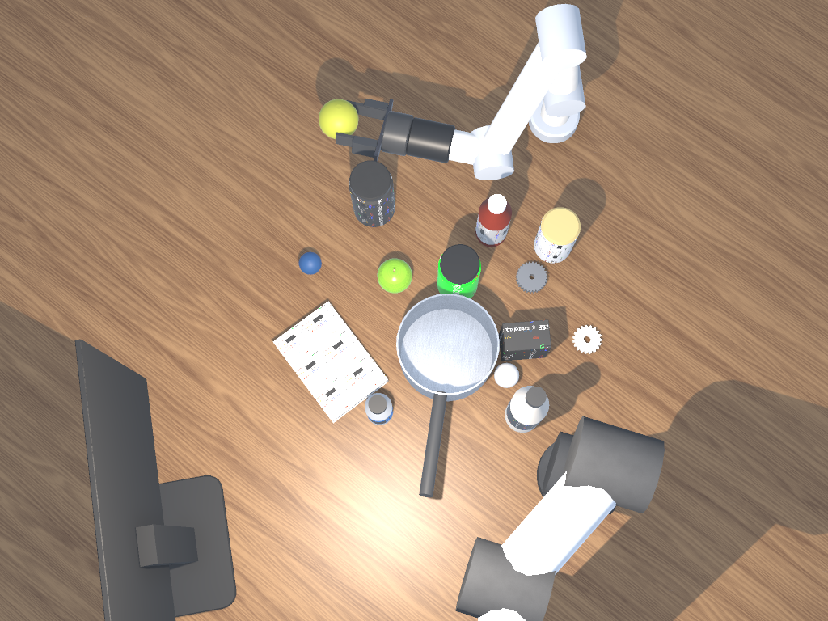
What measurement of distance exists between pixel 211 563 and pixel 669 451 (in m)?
0.790

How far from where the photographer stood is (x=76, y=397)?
71.26 inches

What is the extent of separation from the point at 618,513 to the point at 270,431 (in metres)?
0.604

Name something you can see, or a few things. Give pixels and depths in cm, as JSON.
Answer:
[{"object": "ball", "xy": [310, 263], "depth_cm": 181.8}, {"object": "bottle", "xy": [493, 221], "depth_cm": 173.8}]

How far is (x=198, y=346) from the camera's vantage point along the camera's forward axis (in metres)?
1.827

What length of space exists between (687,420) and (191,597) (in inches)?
34.73

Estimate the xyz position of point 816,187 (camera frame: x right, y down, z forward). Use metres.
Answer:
(0.720, -0.219, 1.880)

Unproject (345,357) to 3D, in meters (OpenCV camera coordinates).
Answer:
(-0.117, 0.081, 1.798)

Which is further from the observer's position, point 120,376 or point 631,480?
point 120,376

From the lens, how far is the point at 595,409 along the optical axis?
179.7 centimetres

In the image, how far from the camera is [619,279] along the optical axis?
1.847 m

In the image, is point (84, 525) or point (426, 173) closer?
point (84, 525)

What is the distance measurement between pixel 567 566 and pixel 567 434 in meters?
0.239

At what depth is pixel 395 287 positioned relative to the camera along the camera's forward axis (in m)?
1.801

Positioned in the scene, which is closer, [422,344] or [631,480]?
[631,480]

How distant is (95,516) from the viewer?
4.371 ft

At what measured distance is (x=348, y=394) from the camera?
5.851ft

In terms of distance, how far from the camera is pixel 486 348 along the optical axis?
71.57 inches
